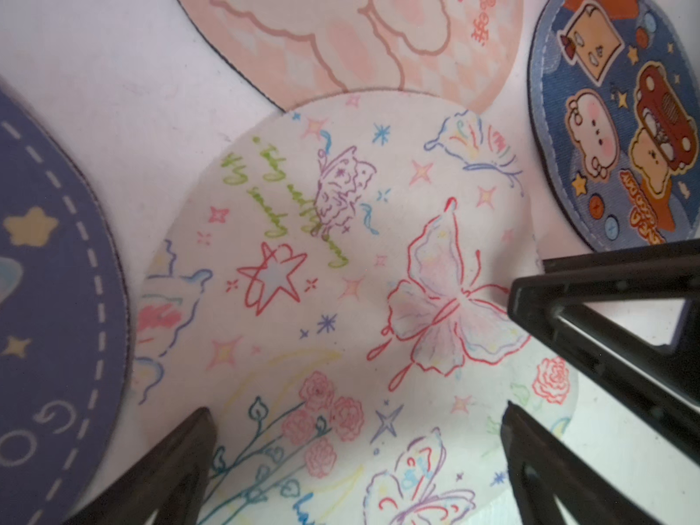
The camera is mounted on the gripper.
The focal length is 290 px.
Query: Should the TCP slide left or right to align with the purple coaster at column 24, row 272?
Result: left
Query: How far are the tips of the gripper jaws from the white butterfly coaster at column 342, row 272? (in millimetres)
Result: 50 millimetres
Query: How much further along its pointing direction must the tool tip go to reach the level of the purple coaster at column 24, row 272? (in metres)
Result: 0.011 metres
